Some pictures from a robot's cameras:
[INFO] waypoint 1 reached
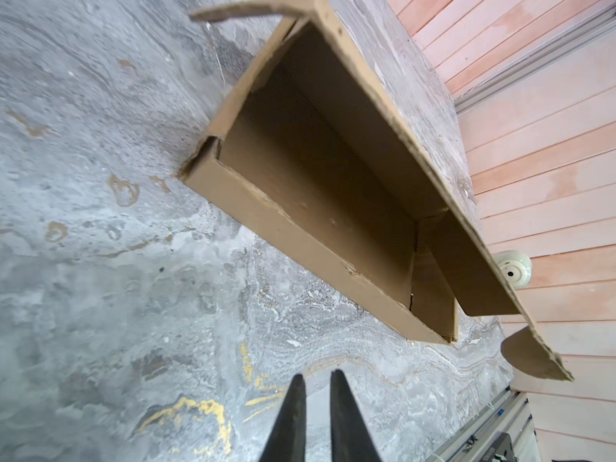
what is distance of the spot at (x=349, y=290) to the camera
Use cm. 22.2 cm
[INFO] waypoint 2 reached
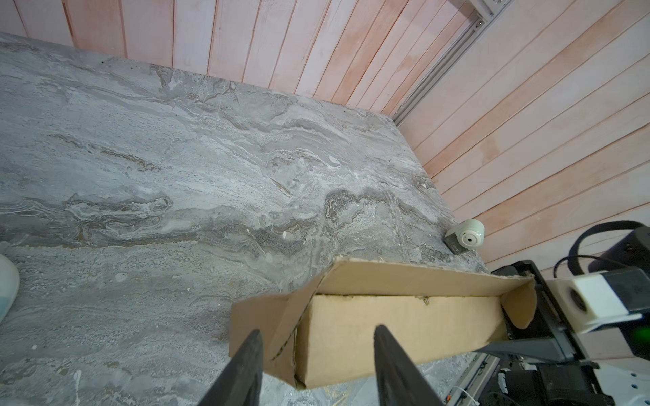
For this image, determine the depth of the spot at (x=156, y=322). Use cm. 25.5 cm
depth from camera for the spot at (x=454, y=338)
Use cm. 20.7 cm
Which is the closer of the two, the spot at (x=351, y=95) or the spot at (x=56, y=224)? the spot at (x=56, y=224)
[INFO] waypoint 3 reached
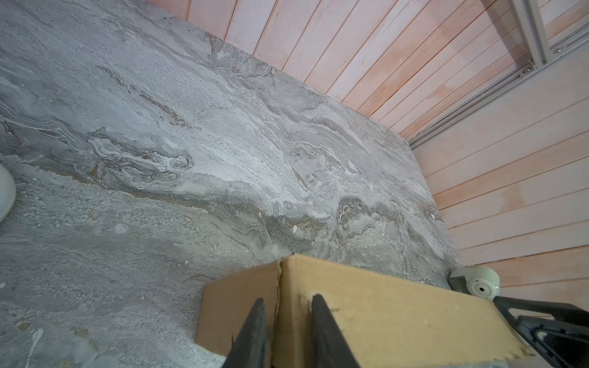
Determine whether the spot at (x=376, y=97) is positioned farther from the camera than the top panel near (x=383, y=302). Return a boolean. true
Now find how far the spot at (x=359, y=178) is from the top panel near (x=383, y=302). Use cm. 39.9 cm
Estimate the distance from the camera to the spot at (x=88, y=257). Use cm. 18.6 cm
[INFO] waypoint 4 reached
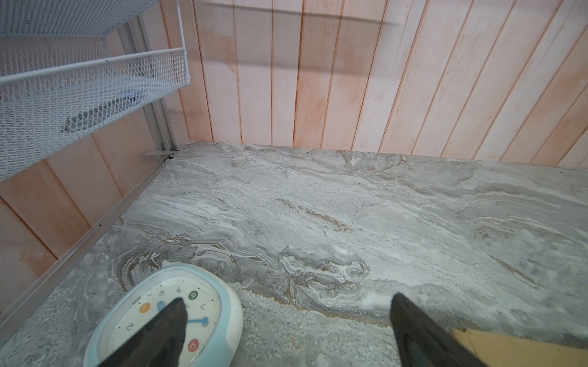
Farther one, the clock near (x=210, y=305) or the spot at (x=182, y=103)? the spot at (x=182, y=103)
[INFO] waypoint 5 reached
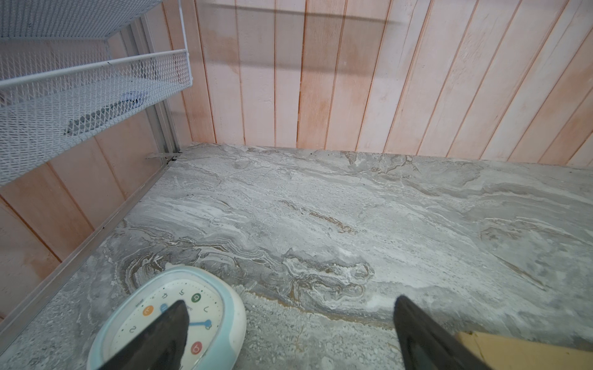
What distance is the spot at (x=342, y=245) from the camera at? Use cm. 26.8 cm
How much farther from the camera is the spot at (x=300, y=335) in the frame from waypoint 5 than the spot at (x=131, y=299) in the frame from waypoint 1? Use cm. 5.5 cm
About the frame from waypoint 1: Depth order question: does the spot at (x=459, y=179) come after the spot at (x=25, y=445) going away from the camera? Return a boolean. true
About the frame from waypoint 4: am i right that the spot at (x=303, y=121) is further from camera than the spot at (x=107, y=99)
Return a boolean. true
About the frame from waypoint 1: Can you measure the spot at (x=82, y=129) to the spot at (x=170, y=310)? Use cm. 9.8 cm
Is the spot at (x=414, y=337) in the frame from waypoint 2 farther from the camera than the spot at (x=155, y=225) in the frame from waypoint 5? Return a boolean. false
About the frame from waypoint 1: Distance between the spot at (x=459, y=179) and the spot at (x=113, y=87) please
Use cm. 63.8 cm
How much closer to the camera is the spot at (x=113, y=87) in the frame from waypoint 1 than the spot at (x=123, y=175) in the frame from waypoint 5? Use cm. 22.1 cm
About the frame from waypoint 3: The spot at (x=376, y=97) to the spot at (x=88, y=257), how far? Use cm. 70.8 cm
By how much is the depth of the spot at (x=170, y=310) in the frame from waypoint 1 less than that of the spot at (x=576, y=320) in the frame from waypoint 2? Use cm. 8.2 cm
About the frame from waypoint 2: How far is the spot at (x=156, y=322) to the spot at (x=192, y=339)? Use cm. 4.2 cm
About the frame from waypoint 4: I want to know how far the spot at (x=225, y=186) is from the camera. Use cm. 34.7 cm
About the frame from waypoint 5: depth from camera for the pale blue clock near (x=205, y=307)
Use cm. 16.8 cm
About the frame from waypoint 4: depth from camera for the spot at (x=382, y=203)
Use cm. 33.7 cm
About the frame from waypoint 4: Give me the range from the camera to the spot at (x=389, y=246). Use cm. 27.0 cm
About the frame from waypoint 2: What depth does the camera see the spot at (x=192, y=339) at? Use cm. 26.3 cm
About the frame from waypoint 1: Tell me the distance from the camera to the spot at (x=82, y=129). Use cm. 13.8 cm
